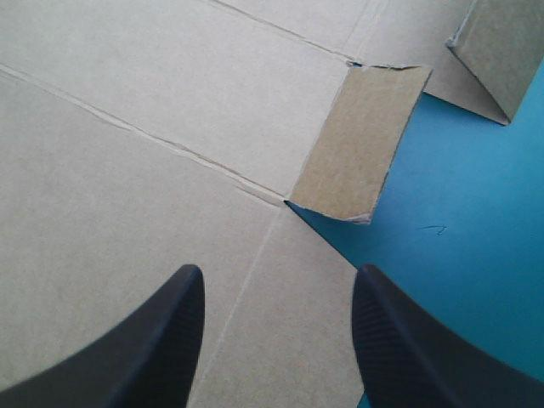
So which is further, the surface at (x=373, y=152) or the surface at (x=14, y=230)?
The surface at (x=14, y=230)
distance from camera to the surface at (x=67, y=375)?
Approx. 6.8 cm
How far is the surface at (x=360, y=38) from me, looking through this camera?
Approx. 27.2 cm
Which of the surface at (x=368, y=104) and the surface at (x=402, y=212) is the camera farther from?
The surface at (x=402, y=212)
